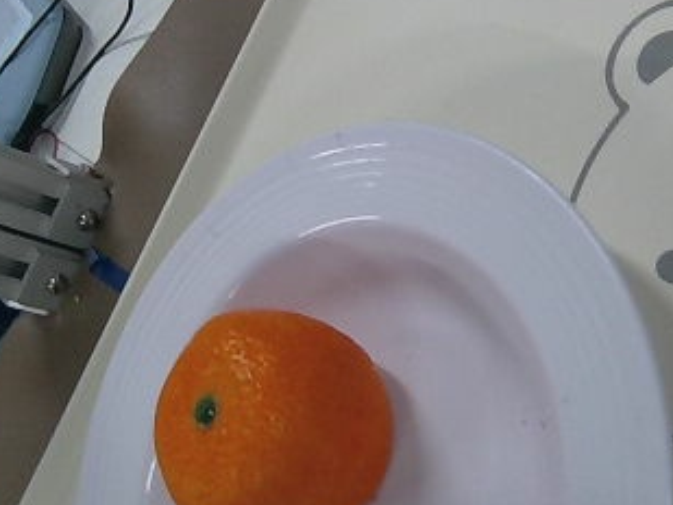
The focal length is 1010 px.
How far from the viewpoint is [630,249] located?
276 millimetres

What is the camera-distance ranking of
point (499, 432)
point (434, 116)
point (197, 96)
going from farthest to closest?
1. point (197, 96)
2. point (434, 116)
3. point (499, 432)

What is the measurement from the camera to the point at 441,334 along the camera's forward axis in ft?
1.021

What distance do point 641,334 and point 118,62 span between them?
1.721ft

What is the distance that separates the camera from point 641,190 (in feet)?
0.912

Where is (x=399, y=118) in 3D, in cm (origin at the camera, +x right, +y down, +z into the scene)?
(2.2, -4.6, 34.8)

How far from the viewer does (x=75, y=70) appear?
2.370ft

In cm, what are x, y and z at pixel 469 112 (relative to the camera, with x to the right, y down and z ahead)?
(4.3, -4.6, 32.7)

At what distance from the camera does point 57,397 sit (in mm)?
444

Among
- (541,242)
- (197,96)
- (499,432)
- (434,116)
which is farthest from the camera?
(197,96)

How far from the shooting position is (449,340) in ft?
1.011

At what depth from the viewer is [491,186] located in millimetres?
276

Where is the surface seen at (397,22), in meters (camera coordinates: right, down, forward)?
(0.022, -0.083, 0.361)

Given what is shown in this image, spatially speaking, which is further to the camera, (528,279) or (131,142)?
(131,142)

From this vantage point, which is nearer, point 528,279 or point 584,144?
point 528,279

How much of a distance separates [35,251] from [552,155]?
243 millimetres

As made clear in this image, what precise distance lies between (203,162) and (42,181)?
0.261 feet

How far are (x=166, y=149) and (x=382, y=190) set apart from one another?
0.527 feet

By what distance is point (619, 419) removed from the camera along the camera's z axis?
0.777 feet

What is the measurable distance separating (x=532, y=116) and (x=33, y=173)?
226 mm

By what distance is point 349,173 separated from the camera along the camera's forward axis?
1.031 feet

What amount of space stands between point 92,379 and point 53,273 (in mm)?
58

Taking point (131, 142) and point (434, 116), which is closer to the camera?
point (434, 116)
